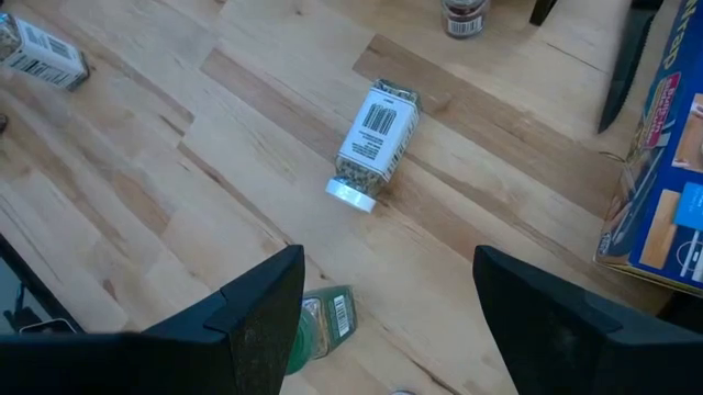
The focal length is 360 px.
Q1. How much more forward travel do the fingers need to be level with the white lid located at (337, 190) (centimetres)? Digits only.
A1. 18.2

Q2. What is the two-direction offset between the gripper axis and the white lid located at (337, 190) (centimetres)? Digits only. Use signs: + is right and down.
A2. (-2.8, 4.1)

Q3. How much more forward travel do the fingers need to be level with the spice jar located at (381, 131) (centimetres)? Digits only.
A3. 19.6

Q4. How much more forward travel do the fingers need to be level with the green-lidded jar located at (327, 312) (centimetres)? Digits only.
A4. 11.7

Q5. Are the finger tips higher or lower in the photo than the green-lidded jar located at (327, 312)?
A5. higher

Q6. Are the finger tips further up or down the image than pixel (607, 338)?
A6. up

